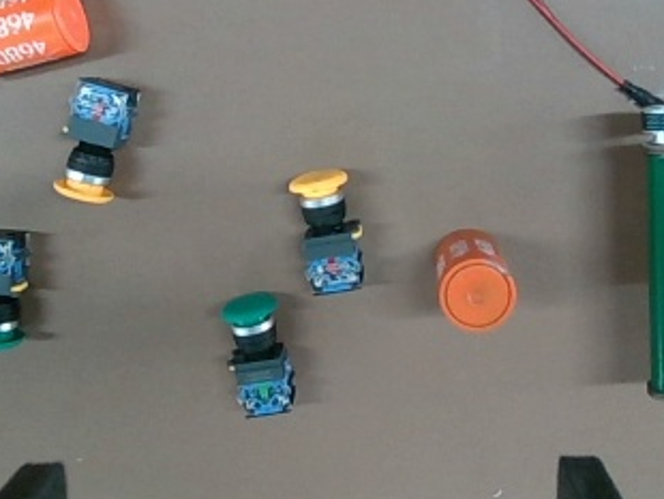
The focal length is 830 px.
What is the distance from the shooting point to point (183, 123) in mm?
559

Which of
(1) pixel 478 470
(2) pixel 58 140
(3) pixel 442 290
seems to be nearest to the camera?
(3) pixel 442 290

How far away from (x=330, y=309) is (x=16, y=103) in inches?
10.09

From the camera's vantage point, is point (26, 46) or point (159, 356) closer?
point (26, 46)

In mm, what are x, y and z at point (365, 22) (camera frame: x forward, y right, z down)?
(532, 22, -149)

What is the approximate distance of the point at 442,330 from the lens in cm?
58.3

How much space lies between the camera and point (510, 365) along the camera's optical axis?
586mm

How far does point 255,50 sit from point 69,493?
353 millimetres

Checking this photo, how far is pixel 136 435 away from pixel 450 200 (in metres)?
0.284

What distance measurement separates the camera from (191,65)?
548 mm

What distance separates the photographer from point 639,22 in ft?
1.698

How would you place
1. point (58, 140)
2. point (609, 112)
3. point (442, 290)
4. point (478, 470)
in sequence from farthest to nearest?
point (478, 470)
point (58, 140)
point (609, 112)
point (442, 290)

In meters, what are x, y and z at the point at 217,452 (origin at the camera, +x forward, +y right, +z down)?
(0.620, -0.082, 0.145)

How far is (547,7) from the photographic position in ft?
1.704

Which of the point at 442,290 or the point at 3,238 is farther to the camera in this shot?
the point at 3,238

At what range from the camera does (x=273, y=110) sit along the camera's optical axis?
55.2cm

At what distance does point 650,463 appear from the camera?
23.50 inches

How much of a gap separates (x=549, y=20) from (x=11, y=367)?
446mm

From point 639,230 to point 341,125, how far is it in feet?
0.700

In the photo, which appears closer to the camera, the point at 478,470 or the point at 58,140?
the point at 58,140

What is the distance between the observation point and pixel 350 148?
1.821 feet

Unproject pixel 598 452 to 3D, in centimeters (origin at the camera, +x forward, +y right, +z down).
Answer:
(59.8, 19.0, 14.4)
